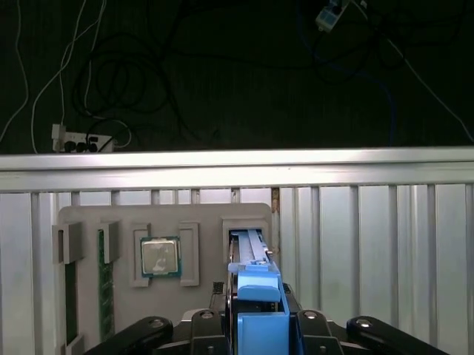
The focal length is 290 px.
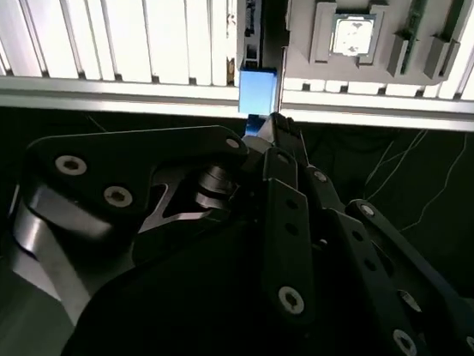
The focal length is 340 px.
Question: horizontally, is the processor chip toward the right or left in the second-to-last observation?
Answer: left

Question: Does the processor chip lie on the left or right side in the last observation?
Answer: right

